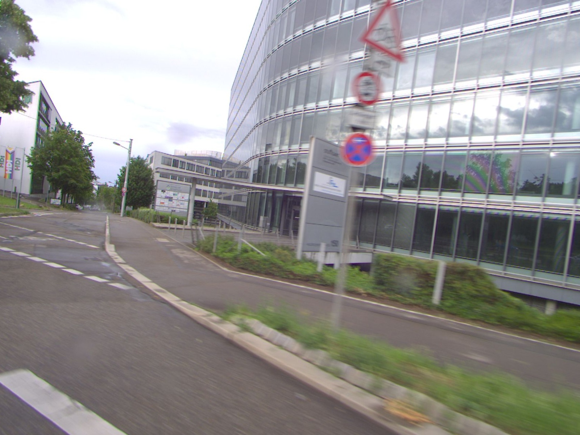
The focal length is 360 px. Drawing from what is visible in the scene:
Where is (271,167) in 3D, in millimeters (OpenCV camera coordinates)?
(-1826, -4817, 35936)

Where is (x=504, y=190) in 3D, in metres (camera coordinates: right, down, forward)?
(12.81, -1.55, 21.53)

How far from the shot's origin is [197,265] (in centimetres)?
1007

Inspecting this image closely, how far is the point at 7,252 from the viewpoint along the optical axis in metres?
8.56

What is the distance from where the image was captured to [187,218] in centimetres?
3032

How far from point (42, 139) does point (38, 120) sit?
19.2 ft

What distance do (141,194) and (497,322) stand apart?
63134 millimetres

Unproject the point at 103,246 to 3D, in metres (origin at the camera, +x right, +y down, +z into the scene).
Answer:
(-6.55, 0.99, 12.49)

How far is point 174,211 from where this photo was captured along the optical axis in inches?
1328

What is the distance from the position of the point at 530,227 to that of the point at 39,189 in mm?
81684

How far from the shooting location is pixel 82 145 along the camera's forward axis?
7198 centimetres

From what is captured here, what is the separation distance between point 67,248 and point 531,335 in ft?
39.1

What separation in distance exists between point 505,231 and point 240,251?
23616 millimetres

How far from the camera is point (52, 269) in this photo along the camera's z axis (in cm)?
735

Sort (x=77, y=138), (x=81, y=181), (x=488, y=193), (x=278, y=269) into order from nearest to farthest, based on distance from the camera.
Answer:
(x=278, y=269), (x=488, y=193), (x=81, y=181), (x=77, y=138)

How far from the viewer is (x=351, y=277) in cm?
975

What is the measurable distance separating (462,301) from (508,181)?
57.6 ft

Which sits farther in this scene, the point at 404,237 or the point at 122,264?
the point at 404,237

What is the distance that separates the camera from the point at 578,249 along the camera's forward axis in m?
19.0

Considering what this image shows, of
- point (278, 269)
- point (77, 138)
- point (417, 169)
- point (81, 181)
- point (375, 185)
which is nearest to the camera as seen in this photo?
point (278, 269)

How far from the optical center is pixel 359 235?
1089 inches

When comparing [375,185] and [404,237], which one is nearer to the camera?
[404,237]

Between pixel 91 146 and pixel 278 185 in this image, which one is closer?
pixel 278 185
